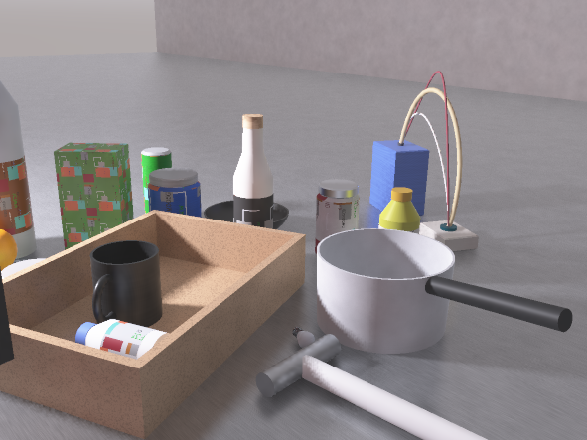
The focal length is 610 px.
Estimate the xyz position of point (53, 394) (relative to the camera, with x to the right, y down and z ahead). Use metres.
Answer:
(-0.235, 0.171, 0.599)

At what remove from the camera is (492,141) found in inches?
75.22

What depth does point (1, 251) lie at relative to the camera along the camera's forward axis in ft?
2.90

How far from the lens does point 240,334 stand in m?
0.72

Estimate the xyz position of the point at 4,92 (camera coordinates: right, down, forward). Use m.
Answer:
(-0.426, -0.188, 0.907)

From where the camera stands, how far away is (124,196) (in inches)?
39.03

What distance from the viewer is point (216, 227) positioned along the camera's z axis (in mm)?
915

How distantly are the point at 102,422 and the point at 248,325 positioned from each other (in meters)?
0.21

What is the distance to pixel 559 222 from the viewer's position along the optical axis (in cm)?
116.9

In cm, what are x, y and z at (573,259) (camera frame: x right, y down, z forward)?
(45.7, 6.5, 99.4)

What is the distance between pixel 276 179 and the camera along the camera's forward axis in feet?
4.73

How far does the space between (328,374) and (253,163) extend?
0.37 meters

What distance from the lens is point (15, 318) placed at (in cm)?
72.5

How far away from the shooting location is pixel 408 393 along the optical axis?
0.64 meters
